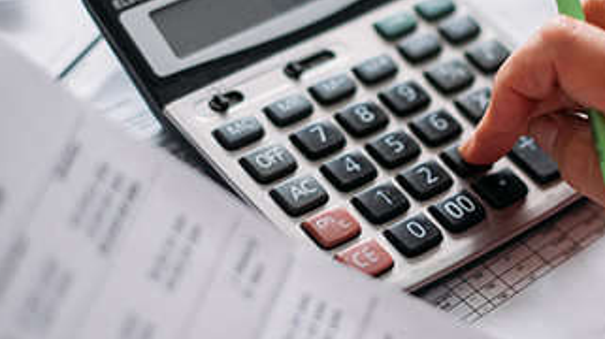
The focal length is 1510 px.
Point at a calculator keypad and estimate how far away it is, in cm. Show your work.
Location: (383, 144)
Opposite edges: (210, 125), (556, 170)
Size in pixels = √((556 − 210)² + (170 − 125)²) = 349 px
Physical size ≈ 12.9 cm
Distance from the camera = focal length × physical size / size in pixels = 1510 × 12.9 / 349 = 55.8 cm
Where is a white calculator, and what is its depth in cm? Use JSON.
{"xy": [328, 83], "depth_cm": 57.2}
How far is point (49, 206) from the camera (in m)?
0.447
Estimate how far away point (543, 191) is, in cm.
56.0
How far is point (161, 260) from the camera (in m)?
0.448
